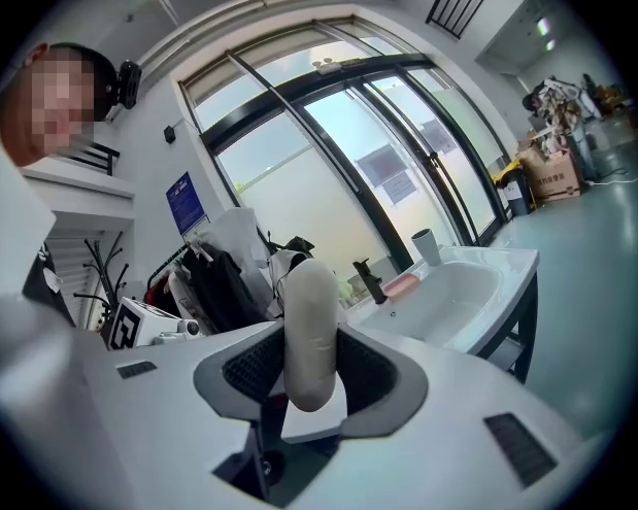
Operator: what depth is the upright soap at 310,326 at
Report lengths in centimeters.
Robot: It's 8.1 centimeters away.
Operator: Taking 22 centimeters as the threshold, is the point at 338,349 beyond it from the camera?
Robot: no
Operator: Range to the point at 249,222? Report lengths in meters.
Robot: Depth: 0.851 meters.
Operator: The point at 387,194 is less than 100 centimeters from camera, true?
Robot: no
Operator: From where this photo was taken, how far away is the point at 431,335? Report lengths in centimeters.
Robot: 39.1 centimeters or so.
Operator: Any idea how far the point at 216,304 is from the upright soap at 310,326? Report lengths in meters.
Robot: 0.762 meters
